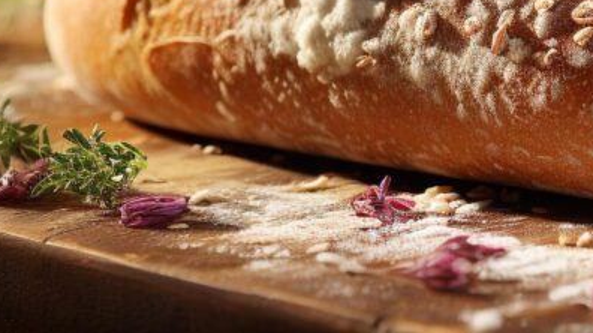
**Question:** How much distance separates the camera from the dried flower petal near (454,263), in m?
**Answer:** Maybe 0.606 m.

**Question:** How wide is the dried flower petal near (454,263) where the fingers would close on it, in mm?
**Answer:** About 11 mm, judging by the image.

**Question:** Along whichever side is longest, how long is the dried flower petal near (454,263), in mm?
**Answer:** 20 mm end to end.

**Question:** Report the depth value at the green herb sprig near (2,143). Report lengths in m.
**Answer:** Somewhere near 0.689 m.

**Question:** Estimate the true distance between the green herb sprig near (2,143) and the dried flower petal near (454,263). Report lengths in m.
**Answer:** About 0.143 m, straight-line.

